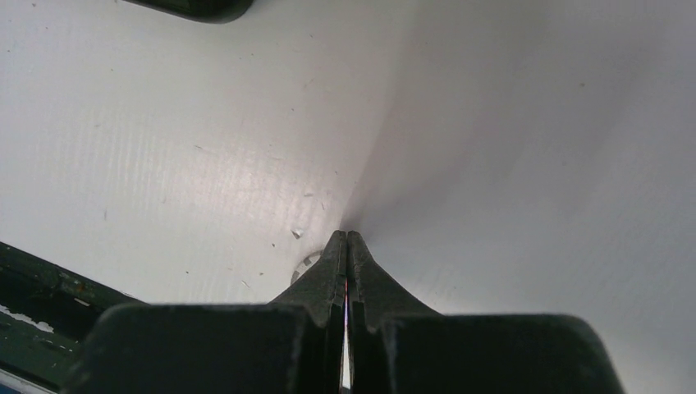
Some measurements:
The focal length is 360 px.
1. If I'm looking through this camera, how far away is the spot at pixel (105, 18) in centimeters?
14.1 cm.
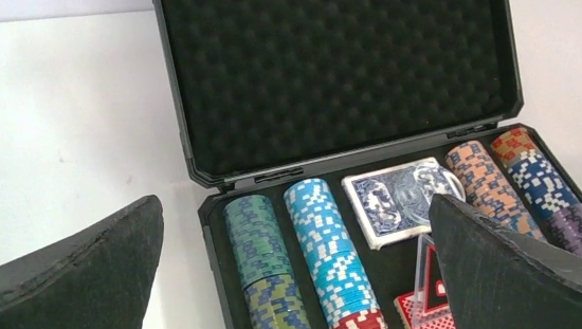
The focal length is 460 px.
2. If I'm looking through this camera, how far away is the spot at pixel (399, 49) in centimeters?
42.9 cm.
